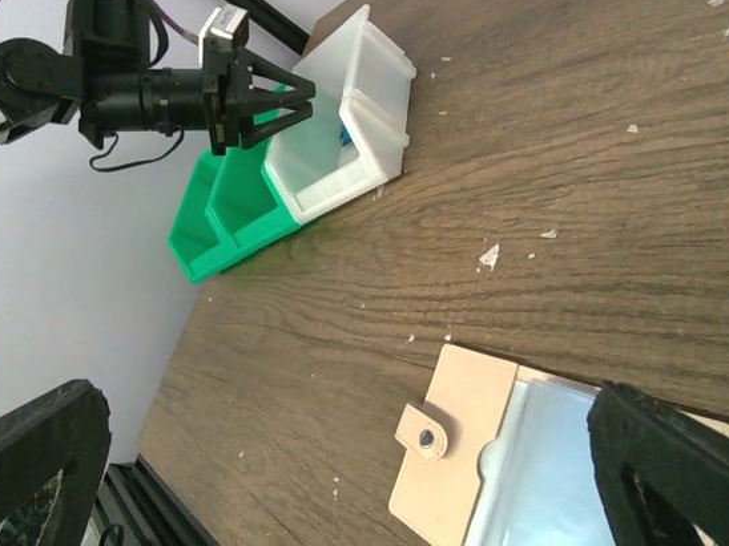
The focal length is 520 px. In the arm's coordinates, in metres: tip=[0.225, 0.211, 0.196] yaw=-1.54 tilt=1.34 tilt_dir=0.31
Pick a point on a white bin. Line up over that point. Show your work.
White bin: pixel (362, 73)
Where the gripper would land: below the picture
Error right in the picture: about -0.098 m
Error up in the picture: about 0.370 m
Picture right, in the arm's axes = (cos(yaw), sin(yaw)) = (cos(-1.54), sin(-1.54)) = (0.031, -1.000)
Picture up, in the arm's axes = (-sin(yaw), cos(yaw)) = (1.000, 0.031)
Move = error right * picture right + error up * picture up = -0.098 * (0.031, -1.000) + 0.370 * (1.000, 0.031) = (0.367, 0.109) m
Target = tip + move = (0.225, 0.211) + (0.367, 0.109) = (0.592, 0.320) m
Distance to move = sqrt(0.367^2 + 0.109^2) = 0.383 m
Lined up before moving (within 0.02 m)? 0.383 >= 0.02, so no
